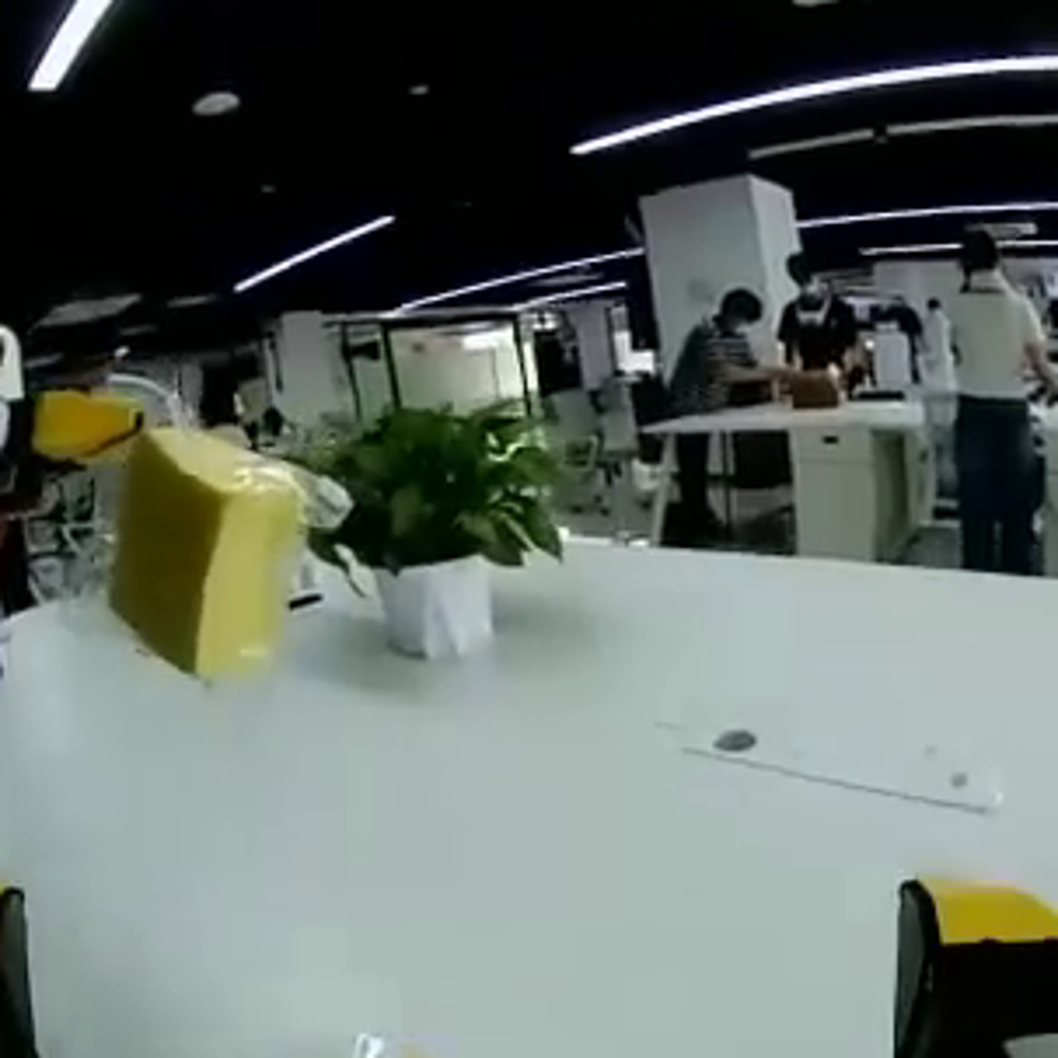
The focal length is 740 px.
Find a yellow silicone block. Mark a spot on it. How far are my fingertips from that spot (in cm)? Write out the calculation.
Where the fingertips would meet: at (524, 874), depth ≈ 12.8 cm
Yellow silicone block: at (204, 549), depth ≈ 25.7 cm
Forward = object depth - fingertip depth = 25.7 - 12.8 = 12.9 cm
Right of the fingertips ≈ -10.6 cm
Down from the fingertips ≈ -6.4 cm
Total distance = √(forward² + right² + down²) = √(12.9² + (-10.6)² + (-6.4)²) = 17.9 cm
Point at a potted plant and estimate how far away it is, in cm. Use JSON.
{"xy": [441, 525], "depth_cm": 88.6}
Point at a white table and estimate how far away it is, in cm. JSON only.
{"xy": [878, 937], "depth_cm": 36.1}
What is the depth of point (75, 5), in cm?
165.2
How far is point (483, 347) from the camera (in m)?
5.530
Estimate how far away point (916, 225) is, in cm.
517.9
